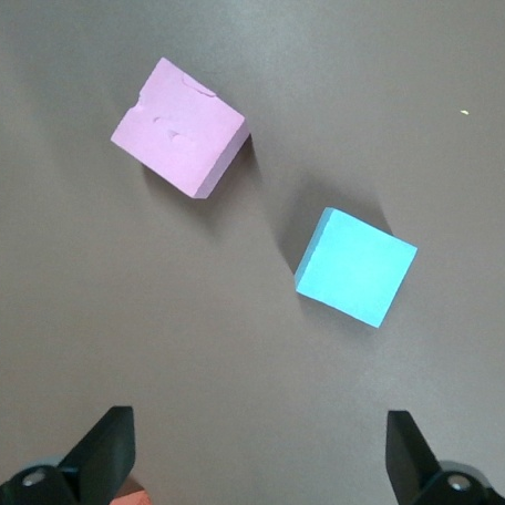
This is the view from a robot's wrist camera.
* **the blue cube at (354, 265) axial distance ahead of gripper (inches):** 4.7
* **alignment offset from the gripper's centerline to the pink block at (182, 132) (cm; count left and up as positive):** [5.5, 13.8]
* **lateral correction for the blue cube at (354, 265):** right
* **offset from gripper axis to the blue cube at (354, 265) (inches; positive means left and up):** [-2.1, 2.2]
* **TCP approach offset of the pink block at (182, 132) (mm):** 112
